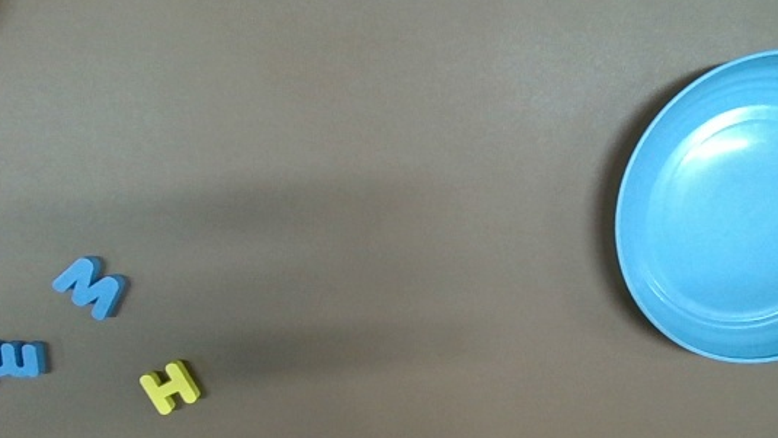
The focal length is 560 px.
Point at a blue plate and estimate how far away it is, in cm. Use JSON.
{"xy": [762, 208], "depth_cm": 37.3}
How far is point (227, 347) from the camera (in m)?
0.388
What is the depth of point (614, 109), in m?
0.359
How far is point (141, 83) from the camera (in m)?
0.347
